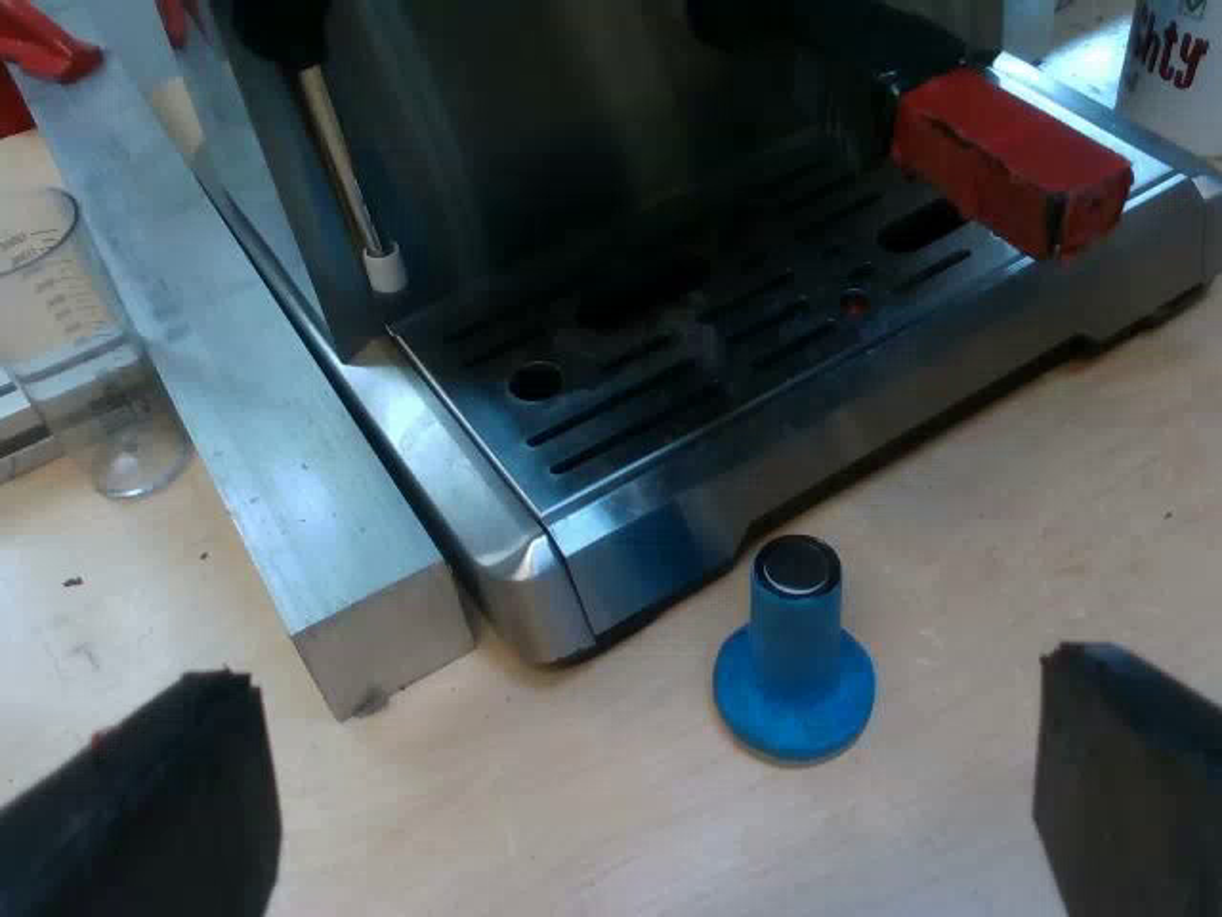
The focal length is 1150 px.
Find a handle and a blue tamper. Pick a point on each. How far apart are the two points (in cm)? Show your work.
Handle: at (1009, 157), depth ≈ 22.4 cm
Blue tamper: at (795, 650), depth ≈ 33.0 cm
Gap in the image plane ≈ 11.3 cm
Depth gap = 33.0 − 22.4 = 10.6 cm
Distance = √(gap in the image plane² + depth gap²) = √(11.3² + 10.6²) = 15.5 cm
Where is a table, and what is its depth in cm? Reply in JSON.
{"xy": [573, 803], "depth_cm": 35.6}
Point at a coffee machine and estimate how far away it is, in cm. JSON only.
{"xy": [631, 115], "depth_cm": 42.4}
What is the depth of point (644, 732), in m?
0.369
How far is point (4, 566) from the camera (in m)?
0.444
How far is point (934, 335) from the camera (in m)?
0.398
